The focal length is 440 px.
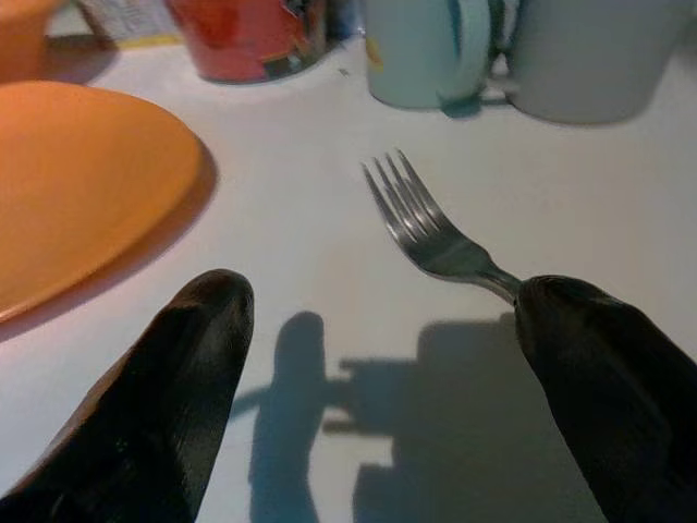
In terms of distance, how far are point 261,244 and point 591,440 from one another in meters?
0.145

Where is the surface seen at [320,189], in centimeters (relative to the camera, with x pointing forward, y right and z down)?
(21.9, -1.2, -3.3)

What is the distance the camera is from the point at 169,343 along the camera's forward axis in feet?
0.227

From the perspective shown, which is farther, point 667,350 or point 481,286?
point 481,286

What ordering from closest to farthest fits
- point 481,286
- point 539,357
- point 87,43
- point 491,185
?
point 539,357, point 481,286, point 491,185, point 87,43

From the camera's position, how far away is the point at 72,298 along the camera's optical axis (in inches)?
6.87

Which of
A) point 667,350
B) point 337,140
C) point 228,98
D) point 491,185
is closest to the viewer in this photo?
point 667,350

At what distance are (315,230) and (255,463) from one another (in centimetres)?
10.1

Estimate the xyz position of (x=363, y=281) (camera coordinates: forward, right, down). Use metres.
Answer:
(0.171, 0.007, 0.010)

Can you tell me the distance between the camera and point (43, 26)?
0.321 metres

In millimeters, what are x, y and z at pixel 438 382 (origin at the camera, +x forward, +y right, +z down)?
(137, 29, 40)

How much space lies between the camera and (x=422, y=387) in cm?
13.6

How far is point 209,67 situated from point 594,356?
32.9 cm

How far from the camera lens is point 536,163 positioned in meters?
0.218

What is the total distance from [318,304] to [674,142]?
19.9cm

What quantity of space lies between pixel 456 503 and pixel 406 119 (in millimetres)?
211

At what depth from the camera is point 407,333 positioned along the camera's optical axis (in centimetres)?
15.2

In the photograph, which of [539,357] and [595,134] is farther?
[595,134]

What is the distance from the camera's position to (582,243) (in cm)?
17.5

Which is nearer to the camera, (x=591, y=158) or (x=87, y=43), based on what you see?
(x=591, y=158)

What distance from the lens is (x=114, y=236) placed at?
183mm

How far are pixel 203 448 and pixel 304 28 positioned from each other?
308 millimetres

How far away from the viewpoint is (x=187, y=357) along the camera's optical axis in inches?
2.69
